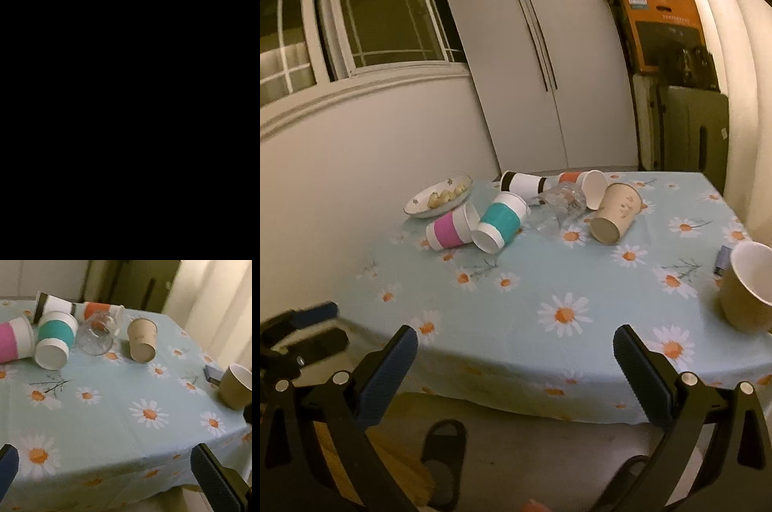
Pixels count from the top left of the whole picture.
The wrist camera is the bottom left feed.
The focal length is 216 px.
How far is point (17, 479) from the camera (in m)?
0.21
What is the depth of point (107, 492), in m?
0.32
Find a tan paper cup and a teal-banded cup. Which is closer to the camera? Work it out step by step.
Tan paper cup: at (141, 339), depth ≈ 42.0 cm
Teal-banded cup: at (54, 339), depth ≈ 32.6 cm
Compare the depths: 32.6 < 42.0
Answer: teal-banded cup
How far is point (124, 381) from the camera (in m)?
0.39
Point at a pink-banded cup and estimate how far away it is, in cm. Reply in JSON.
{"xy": [3, 341], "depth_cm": 30.0}
